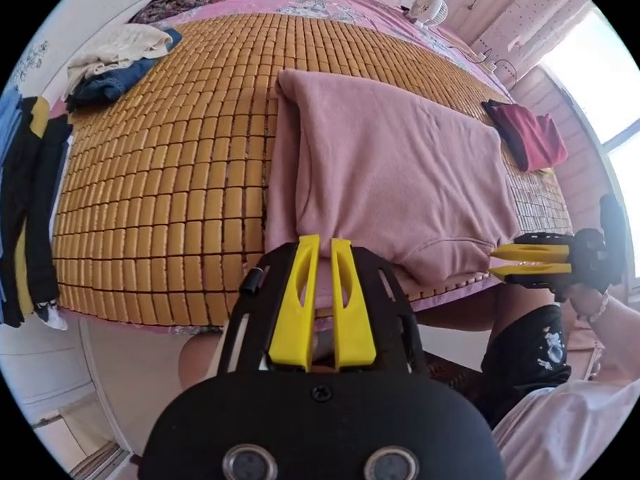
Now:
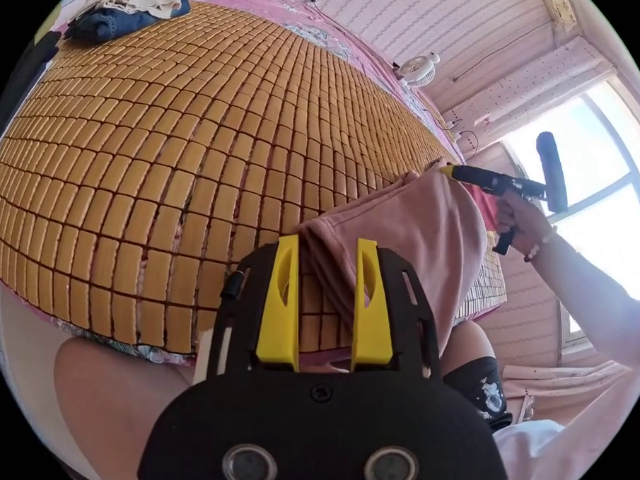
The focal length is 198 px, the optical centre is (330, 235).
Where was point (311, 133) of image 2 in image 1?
hidden
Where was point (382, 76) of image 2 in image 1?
[395, 25]
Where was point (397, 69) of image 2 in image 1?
[407, 12]
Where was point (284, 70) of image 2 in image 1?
[299, 59]
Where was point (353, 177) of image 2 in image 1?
hidden
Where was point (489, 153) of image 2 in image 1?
[530, 80]
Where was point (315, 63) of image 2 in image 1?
[324, 39]
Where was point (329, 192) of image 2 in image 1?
hidden
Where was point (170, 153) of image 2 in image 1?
[234, 175]
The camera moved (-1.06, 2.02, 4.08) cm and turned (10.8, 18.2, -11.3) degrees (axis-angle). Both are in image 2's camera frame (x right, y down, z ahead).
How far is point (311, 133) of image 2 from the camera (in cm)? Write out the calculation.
In image 1: hidden, so can't triangulate
Depth ≈ 31.4 cm
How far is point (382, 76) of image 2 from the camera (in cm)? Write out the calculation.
In image 1: (395, 25)
Lens distortion: too large to triangulate
Depth ≈ 81.8 cm
